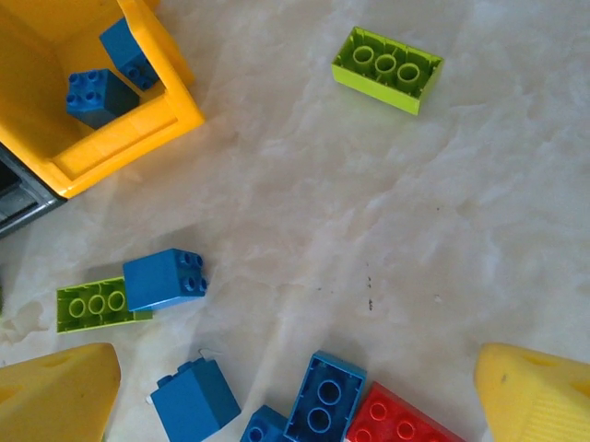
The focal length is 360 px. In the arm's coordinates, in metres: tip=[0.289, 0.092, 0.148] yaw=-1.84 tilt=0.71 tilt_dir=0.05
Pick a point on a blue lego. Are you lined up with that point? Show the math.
Blue lego: pixel (326, 402)
Spot straight below the gripper: (355, 327)
Offset right in the picture ~ -0.014 m
Offset up in the picture ~ -0.039 m
Picture right, in the arm's axes = (cos(yaw), sin(yaw)) = (cos(-1.84), sin(-1.84)) = (-0.266, -0.964)
Picture up, in the arm's axes = (-sin(yaw), cos(yaw)) = (0.964, -0.266)
Move = offset right * picture right + offset up * picture up = -0.014 * (-0.266, -0.964) + (-0.039) * (0.964, -0.266) = (-0.034, 0.024) m
Goal = tip + move = (0.289, 0.092) + (-0.034, 0.024) = (0.255, 0.116) m
Length of the move = sqrt((-0.034)**2 + 0.024**2) = 0.042 m
Lined up (within 0.02 m)? 0.042 >= 0.02, so no
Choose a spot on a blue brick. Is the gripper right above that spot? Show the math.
Blue brick: pixel (162, 280)
Spot straight below the gripper: (355, 327)
Offset right in the picture ~ -0.115 m
Offset up in the picture ~ 0.029 m
Picture right, in the arm's axes = (cos(yaw), sin(yaw)) = (cos(-1.84), sin(-1.84)) = (-0.266, -0.964)
Picture up, in the arm's axes = (-sin(yaw), cos(yaw)) = (0.964, -0.266)
Move = offset right * picture right + offset up * picture up = -0.115 * (-0.266, -0.964) + 0.029 * (0.964, -0.266) = (0.059, 0.103) m
Goal = tip + move = (0.289, 0.092) + (0.059, 0.103) = (0.348, 0.195) m
Length of the move = sqrt(0.059**2 + 0.103**2) = 0.119 m
Lined up (within 0.02 m)? 0.119 >= 0.02, so no
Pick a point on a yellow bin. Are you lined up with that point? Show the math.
Yellow bin: pixel (50, 41)
Spot straight below the gripper: (355, 327)
Offset right in the picture ~ -0.260 m
Offset up in the picture ~ 0.247 m
Picture right, in the arm's axes = (cos(yaw), sin(yaw)) = (cos(-1.84), sin(-1.84)) = (-0.266, -0.964)
Picture up, in the arm's axes = (-sin(yaw), cos(yaw)) = (0.964, -0.266)
Move = offset right * picture right + offset up * picture up = -0.260 * (-0.266, -0.964) + 0.247 * (0.964, -0.266) = (0.307, 0.185) m
Goal = tip + move = (0.289, 0.092) + (0.307, 0.185) = (0.596, 0.277) m
Length of the move = sqrt(0.307**2 + 0.185**2) = 0.358 m
Lined up (within 0.02 m)? 0.358 >= 0.02, so no
